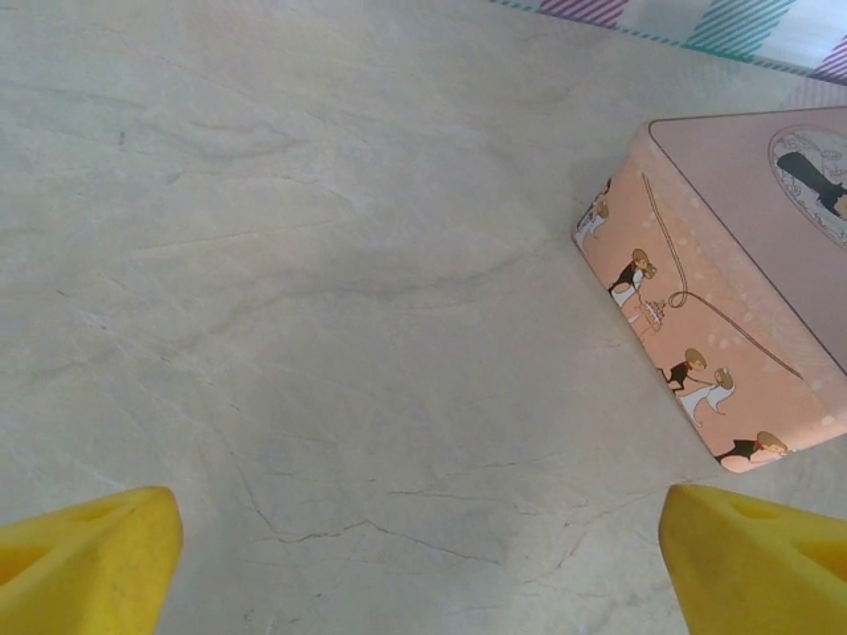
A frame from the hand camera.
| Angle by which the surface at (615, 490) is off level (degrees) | 0 degrees |
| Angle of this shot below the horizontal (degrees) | 54 degrees |
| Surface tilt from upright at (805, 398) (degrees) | 6 degrees |
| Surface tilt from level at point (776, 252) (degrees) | 0 degrees |
